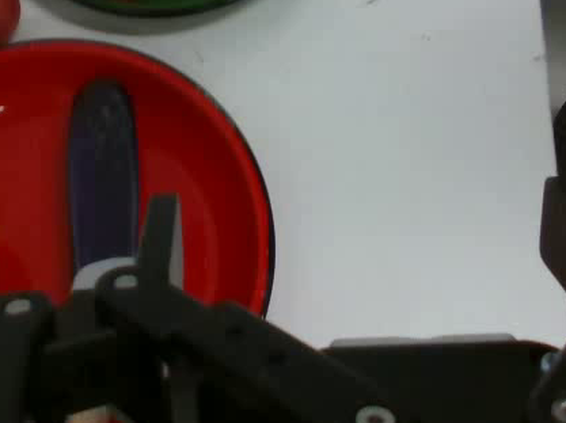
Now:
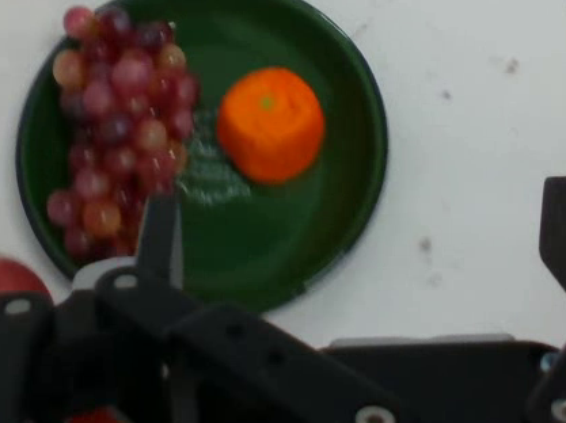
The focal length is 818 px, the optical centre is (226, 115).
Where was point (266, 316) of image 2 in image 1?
[216, 27]
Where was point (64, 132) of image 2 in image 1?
out of view
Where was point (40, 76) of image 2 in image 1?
out of view
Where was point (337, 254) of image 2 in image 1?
out of view
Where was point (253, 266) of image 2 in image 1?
out of view
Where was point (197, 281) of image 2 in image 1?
out of view
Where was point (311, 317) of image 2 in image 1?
[257, 29]
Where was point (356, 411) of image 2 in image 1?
on the gripper
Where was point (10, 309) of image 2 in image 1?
on the gripper
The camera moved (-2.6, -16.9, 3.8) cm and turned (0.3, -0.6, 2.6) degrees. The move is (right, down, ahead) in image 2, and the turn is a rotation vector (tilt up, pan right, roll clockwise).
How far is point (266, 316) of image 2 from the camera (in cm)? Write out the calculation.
Same point in image 1: (216, 27)
Lens distortion: small
With the camera's turn undone = (216, 27) rotated by (-0.3, 0.6, -2.6) degrees = (221, 32)
Parallax in y = 32 - 316 = -284 px
Pixels from centre = 32 - 115 = -83 px
Depth = (focal length * move down - pixels from centre * move ahead) / parallax = (818 * (-16.9) - (-83) * 3.8) / (-284) = (-13824.2 - (-315.4)) / (-284) = -13508.8 / (-284) = 47.6 cm
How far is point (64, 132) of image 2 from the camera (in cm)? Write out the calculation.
Same point in image 1: out of view, so can't triangulate
Estimated depth ≈ 51.7 cm
